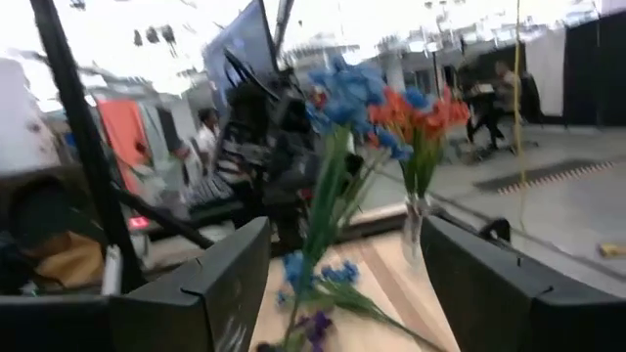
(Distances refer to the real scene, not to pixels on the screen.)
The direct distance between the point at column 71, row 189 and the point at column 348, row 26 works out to 13 feet.
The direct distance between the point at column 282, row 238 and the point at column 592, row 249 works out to 7 feet.
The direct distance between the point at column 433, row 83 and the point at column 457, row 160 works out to 4 feet.
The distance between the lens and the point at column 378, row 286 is 2 feet.
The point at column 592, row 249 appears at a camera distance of 6 feet.
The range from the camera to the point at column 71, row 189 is 5 feet.
